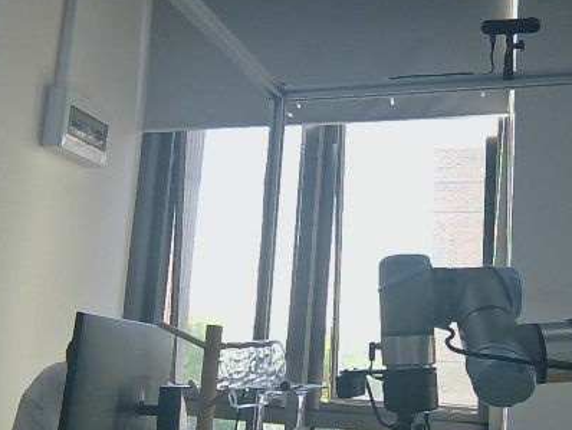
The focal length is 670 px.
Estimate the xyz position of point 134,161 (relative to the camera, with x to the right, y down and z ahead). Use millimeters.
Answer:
(-712, -248, 3285)

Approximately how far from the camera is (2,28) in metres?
2.533

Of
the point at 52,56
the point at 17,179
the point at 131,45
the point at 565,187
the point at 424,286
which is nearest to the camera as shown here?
the point at 424,286

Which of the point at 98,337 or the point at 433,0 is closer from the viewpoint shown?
the point at 98,337

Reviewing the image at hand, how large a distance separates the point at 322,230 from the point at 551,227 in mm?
1059

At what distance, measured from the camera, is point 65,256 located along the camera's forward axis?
2.800 meters

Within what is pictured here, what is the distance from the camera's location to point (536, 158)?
2.468m

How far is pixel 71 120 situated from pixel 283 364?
194.8 cm

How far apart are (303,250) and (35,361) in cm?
119.5

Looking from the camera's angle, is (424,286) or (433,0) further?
(433,0)

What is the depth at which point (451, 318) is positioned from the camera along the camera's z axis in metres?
0.825

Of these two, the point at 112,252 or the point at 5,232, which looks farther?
the point at 112,252

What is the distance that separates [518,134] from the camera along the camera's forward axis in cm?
251.1

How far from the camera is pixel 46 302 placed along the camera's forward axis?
269.1 centimetres

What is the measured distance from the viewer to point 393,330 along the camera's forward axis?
2.703ft

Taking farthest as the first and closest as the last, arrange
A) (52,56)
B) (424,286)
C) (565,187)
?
1. (52,56)
2. (565,187)
3. (424,286)

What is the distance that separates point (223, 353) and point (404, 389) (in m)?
0.334

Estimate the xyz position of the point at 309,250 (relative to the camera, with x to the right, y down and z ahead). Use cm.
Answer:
(10.9, 16.5, 306.2)

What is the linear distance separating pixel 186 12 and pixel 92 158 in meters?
1.729

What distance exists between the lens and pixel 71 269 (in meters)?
2.836

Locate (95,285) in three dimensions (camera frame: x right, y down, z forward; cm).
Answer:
(-82.2, 30.9, 298.7)

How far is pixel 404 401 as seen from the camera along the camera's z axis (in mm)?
798

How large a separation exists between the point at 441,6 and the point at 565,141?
841 mm
